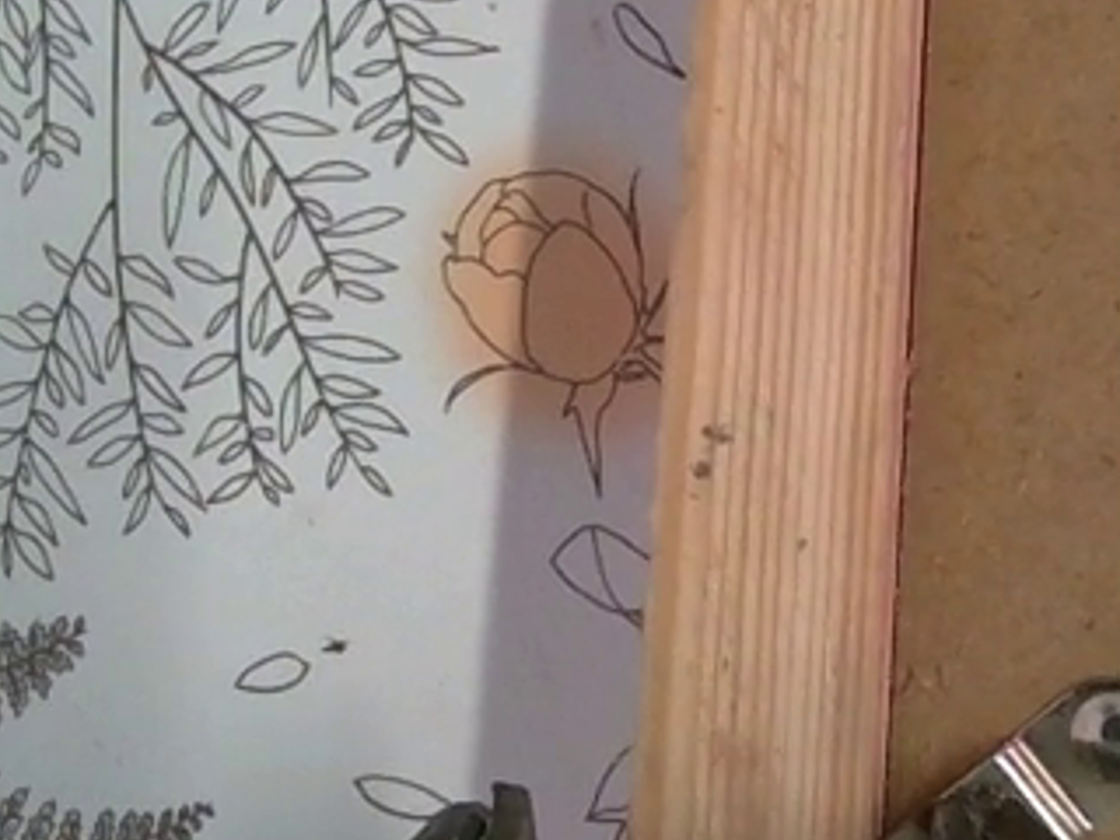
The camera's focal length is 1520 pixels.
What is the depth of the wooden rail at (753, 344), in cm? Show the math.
Real span ≈ 1.7 cm
Edges: (668, 340), (909, 353)
Span in the image = √((909 - 668)² + (353 - 340)²) = 241 px
Depth = focal length · real span / span in the image = 1520 · 1.7 / 241 = 10.7 cm
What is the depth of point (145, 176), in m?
0.135
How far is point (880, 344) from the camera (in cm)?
10.4
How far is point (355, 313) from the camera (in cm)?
12.8
